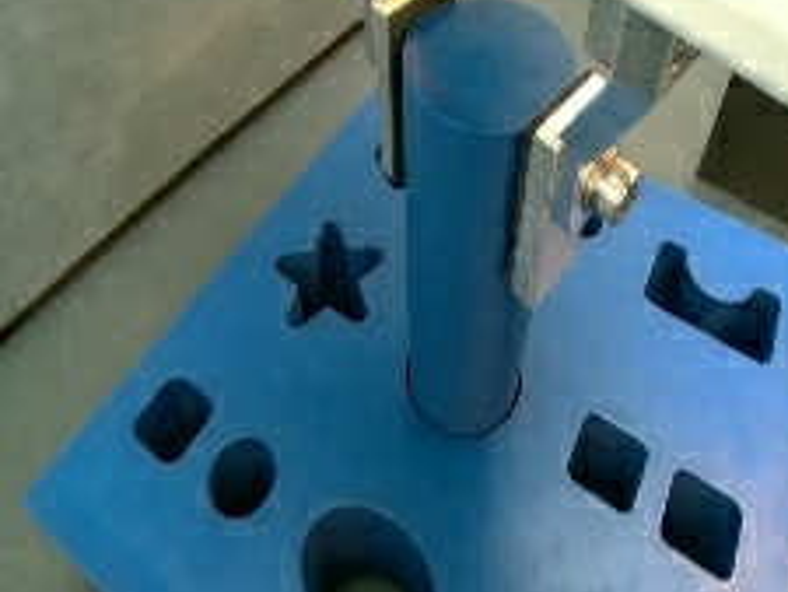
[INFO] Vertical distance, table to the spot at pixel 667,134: 0.0 centimeters
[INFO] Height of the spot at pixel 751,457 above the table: 5.0 centimeters
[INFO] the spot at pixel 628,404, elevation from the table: 5.0 centimeters
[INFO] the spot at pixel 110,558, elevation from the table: 4.8 centimeters
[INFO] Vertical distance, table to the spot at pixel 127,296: 0.0 centimeters
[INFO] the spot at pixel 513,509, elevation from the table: 5.0 centimeters
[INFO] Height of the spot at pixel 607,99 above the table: 14.8 centimeters
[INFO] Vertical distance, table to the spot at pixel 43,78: 5.4 centimeters
